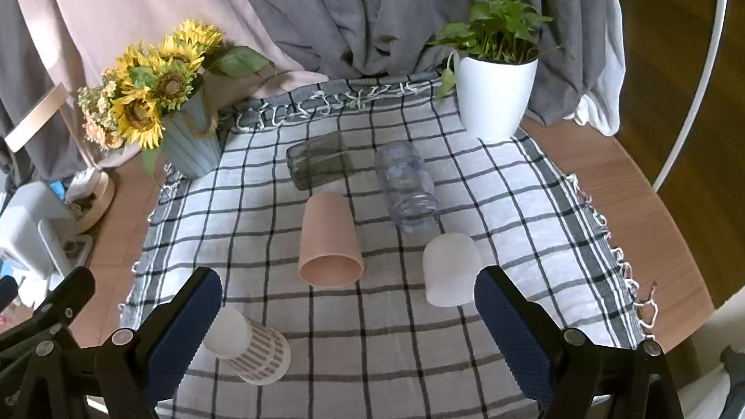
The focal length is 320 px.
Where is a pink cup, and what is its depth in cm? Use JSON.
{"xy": [330, 249], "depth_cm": 33.8}
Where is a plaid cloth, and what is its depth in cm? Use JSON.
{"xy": [390, 374], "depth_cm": 28.9}
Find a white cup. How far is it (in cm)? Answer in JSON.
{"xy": [453, 263], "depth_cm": 30.7}
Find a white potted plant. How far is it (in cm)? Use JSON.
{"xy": [491, 66], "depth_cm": 40.1}
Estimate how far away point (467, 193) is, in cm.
44.3
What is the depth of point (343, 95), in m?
0.637
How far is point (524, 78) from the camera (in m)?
0.410
